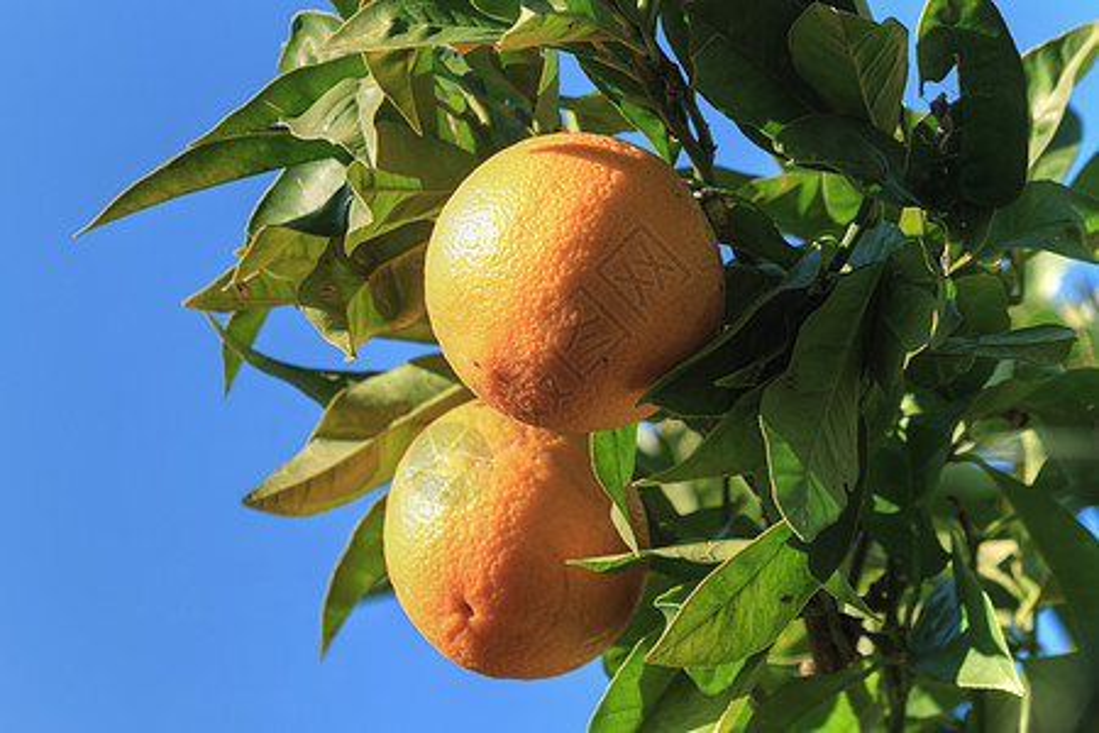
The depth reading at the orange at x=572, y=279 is 48 centimeters.
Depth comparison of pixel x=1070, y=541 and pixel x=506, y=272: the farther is pixel x=1070, y=541.
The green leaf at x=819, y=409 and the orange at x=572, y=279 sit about 8 centimeters from each other.
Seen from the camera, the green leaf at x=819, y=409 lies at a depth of 50 centimeters.
